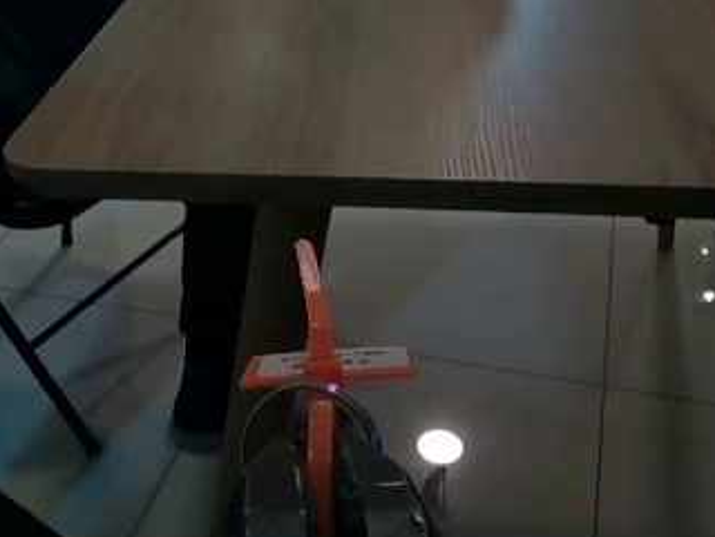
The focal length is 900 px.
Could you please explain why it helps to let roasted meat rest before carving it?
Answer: Resting helps the meat keep more of its juices when it is cut.
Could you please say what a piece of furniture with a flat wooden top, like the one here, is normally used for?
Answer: Putting things on, eating or working
What's the distance from my viewpoint to the point at (430,184)? Reply in plain English.
Answer: Relative to the camera, the point at (430,184) sits at a depth of 419 mm.
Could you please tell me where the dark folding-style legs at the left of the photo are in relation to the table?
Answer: Next to the table, on its left
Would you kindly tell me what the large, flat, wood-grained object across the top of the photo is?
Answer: A table
